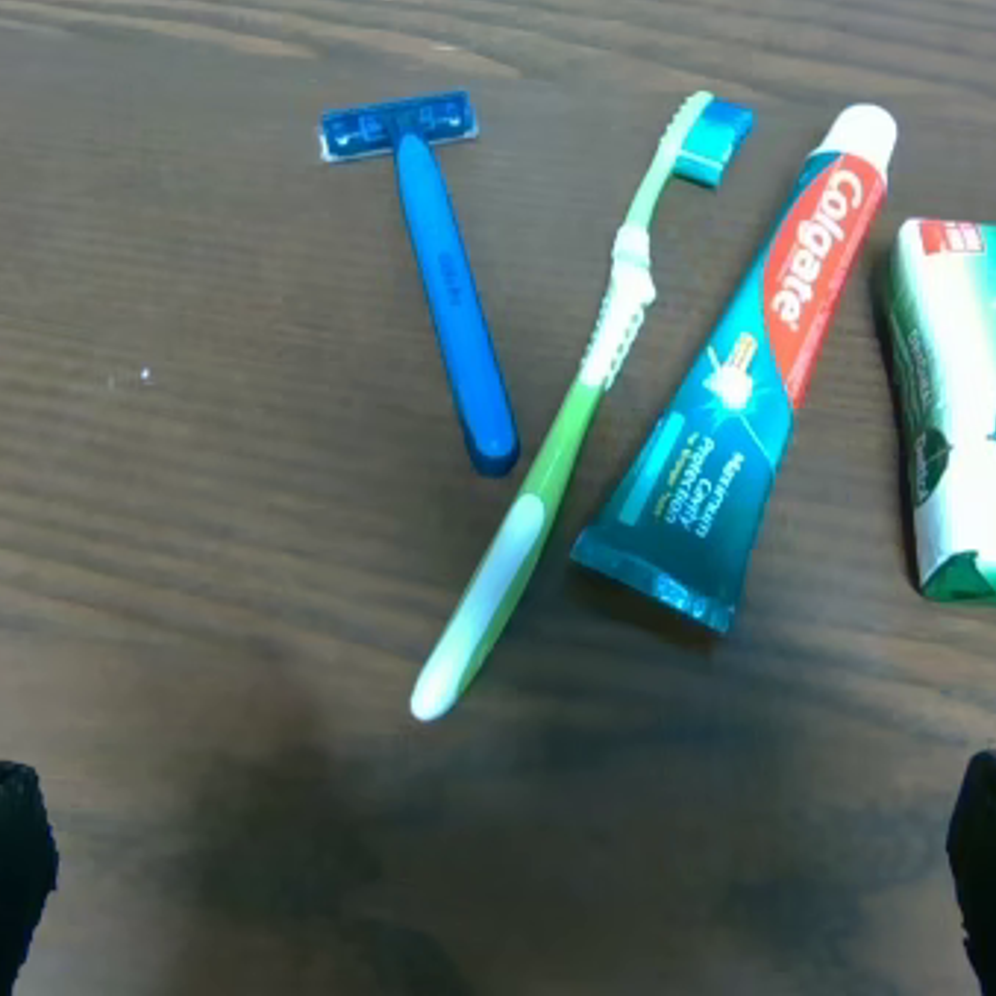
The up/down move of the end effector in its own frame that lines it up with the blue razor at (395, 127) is 1.7 inches up.
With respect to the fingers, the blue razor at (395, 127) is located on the left.
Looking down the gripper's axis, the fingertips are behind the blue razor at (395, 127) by 7.8 inches.
